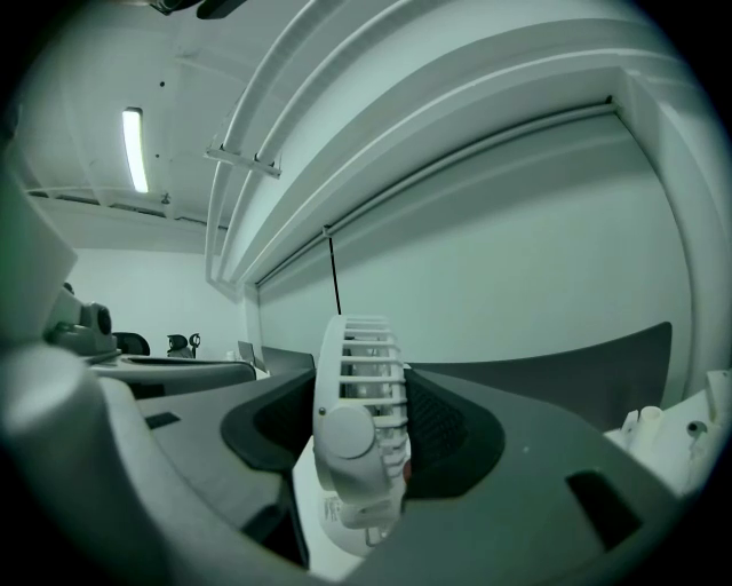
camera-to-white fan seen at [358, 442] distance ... 63mm
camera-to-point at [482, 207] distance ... 558mm
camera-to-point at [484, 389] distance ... 56mm
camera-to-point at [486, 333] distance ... 549mm
